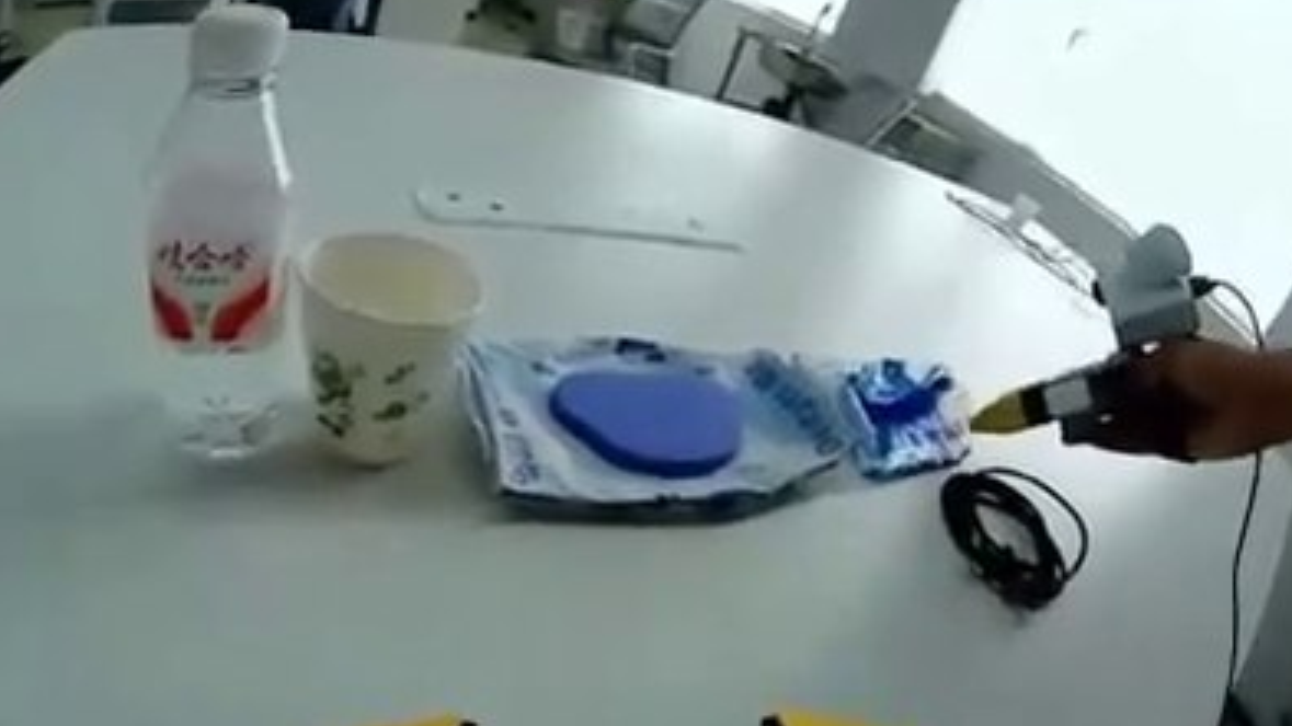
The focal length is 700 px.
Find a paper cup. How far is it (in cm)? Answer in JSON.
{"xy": [386, 294], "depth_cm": 28.0}
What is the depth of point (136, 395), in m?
0.258
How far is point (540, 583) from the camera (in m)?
0.267
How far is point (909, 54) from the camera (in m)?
2.552
